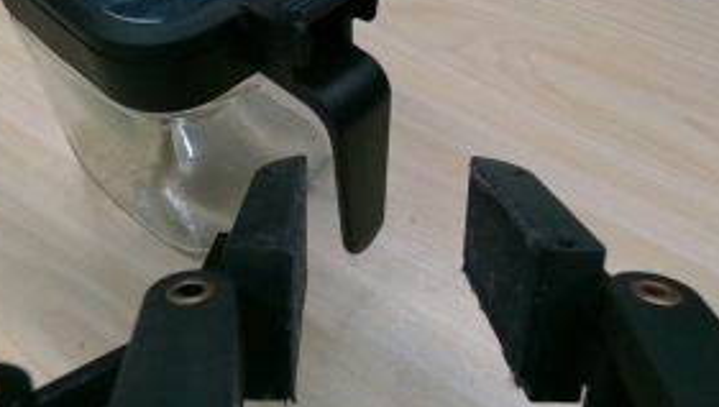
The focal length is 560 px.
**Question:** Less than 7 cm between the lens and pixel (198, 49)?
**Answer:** No.

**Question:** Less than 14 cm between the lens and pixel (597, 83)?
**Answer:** No.

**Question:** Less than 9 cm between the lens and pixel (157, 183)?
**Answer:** No.

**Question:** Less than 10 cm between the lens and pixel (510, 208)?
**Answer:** Yes.

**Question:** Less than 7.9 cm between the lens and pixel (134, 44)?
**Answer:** No.

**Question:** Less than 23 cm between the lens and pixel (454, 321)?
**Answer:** Yes.

